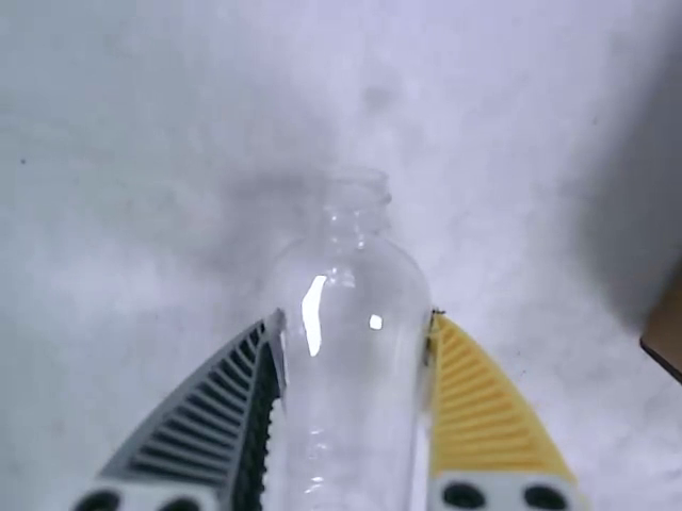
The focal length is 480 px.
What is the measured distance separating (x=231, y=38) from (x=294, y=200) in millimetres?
41

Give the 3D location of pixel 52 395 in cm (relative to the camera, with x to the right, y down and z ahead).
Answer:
(-8.7, 4.1, 14.4)

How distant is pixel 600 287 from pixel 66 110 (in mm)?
147

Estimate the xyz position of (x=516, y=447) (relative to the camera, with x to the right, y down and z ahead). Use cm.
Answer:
(3.2, 3.4, 8.8)

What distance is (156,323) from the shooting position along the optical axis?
0.137m

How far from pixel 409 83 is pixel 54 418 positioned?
0.465ft

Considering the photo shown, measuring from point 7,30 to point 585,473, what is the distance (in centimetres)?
20.4

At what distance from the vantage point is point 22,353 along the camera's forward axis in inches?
5.51

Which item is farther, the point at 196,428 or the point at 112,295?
the point at 112,295

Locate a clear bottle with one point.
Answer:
[346,309]

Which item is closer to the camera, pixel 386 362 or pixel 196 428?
pixel 196 428

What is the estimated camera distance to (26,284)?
0.437ft

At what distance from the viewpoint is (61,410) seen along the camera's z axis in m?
0.146

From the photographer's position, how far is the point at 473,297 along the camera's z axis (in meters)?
0.135

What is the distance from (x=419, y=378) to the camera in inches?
5.17

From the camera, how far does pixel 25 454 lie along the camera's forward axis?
15.1cm

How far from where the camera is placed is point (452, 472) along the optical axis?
82 mm
